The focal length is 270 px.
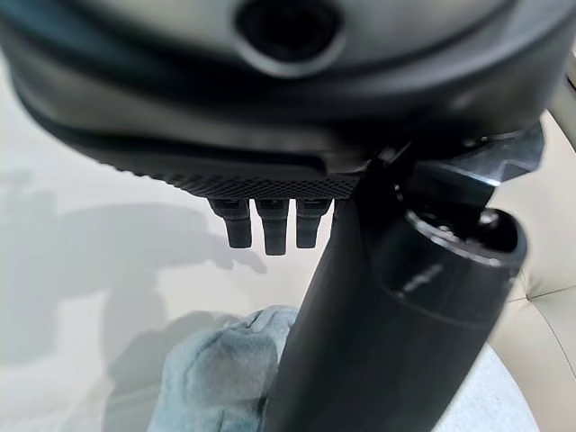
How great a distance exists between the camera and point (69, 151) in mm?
178

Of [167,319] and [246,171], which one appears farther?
[167,319]

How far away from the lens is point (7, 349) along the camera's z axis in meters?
0.137

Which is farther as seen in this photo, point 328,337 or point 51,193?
point 51,193

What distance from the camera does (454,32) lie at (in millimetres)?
44

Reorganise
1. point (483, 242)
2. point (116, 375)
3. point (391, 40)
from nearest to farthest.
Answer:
point (391, 40), point (483, 242), point (116, 375)

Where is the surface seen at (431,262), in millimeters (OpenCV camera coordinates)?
(29, 8, 61)

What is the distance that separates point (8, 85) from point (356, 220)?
0.241 meters

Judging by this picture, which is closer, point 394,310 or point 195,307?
point 394,310

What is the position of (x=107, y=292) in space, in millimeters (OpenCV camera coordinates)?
(-120, 41, 169)

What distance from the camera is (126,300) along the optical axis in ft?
0.570

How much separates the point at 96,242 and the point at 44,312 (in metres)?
0.046

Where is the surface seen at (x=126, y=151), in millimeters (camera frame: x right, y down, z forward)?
(-38, -17, 60)

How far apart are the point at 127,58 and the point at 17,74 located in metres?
0.023

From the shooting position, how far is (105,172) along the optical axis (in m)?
0.186

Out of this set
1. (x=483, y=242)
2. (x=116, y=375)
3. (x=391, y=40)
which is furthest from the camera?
(x=116, y=375)

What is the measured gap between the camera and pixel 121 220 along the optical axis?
18.4 centimetres

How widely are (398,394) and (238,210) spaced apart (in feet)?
0.301

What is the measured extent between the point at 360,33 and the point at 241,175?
0.132 ft

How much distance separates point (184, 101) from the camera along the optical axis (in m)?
0.051

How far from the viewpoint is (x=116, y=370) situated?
0.160 meters

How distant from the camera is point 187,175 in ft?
0.231

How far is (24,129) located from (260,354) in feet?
0.661
